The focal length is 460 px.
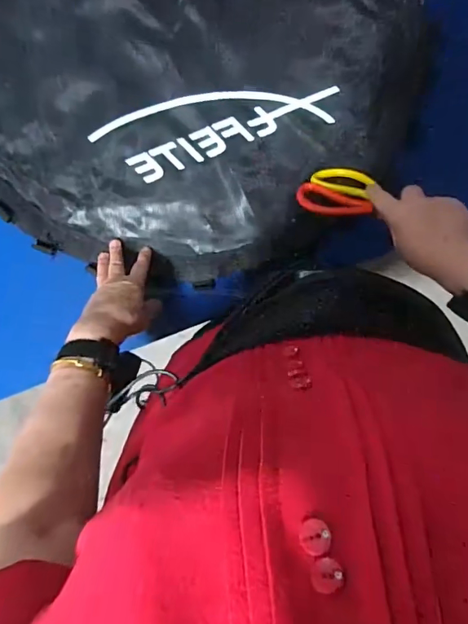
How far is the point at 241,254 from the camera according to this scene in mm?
704

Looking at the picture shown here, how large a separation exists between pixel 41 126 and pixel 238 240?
0.352 metres

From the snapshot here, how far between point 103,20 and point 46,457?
606 millimetres

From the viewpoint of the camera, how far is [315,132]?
2.224 ft

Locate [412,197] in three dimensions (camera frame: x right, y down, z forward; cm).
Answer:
(21.6, -14.5, 54.9)

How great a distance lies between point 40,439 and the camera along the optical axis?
1.476 feet

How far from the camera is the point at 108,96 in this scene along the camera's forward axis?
0.675 meters

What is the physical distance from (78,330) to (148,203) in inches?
9.83

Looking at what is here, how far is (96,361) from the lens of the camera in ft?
1.715

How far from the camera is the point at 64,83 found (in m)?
0.667

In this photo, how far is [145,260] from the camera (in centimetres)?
68.5

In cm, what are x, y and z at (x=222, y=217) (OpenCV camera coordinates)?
(-1.8, -15.3, 69.7)

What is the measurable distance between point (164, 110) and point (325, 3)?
0.297 m

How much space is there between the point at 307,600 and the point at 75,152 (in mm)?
666

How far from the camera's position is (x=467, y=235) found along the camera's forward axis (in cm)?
50.5

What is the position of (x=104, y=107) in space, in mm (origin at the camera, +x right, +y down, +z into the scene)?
(-201, -323, 677)

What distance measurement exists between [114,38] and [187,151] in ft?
0.682

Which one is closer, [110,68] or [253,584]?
[253,584]

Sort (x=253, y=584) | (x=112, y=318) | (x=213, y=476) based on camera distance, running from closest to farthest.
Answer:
(x=253, y=584) → (x=213, y=476) → (x=112, y=318)

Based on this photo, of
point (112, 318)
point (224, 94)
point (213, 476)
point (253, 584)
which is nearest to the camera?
point (253, 584)

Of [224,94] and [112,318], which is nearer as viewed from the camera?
[112,318]

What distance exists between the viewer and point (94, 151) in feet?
2.239

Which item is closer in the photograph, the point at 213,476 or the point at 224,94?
the point at 213,476
